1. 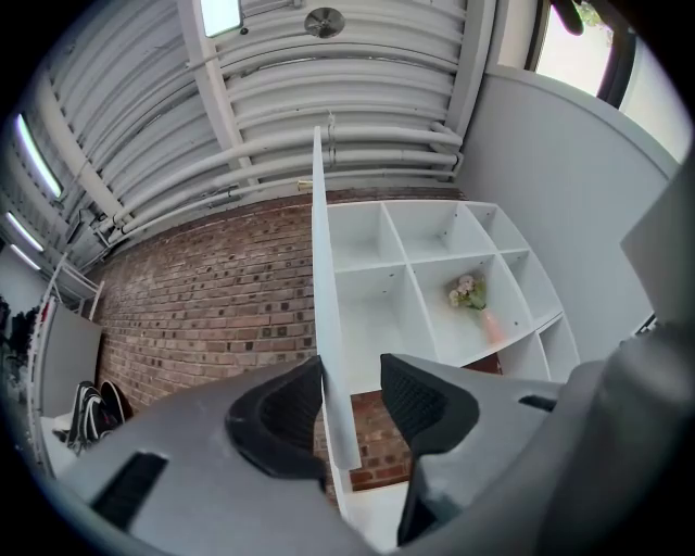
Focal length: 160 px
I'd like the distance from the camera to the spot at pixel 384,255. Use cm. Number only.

71.4

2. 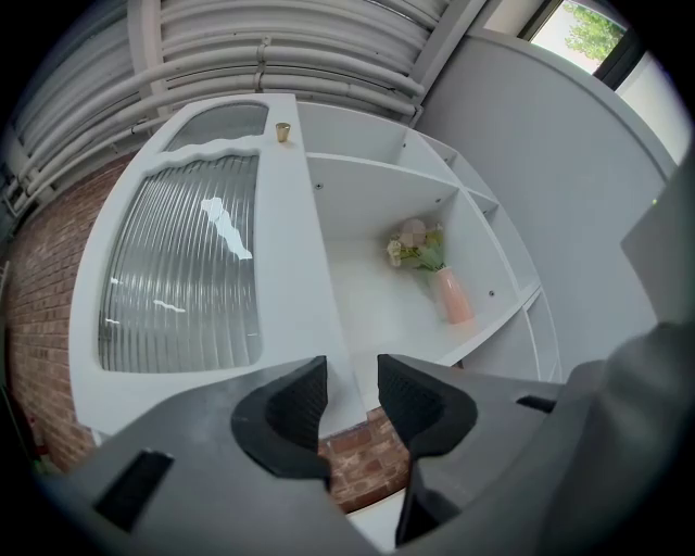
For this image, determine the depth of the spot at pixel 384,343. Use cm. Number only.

39.2

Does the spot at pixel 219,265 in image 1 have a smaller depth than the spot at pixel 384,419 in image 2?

no

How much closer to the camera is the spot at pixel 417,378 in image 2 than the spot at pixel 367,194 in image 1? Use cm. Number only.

114.7

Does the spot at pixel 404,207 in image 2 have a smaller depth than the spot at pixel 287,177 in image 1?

yes

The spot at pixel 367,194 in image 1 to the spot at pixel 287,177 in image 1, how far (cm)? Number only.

65.1

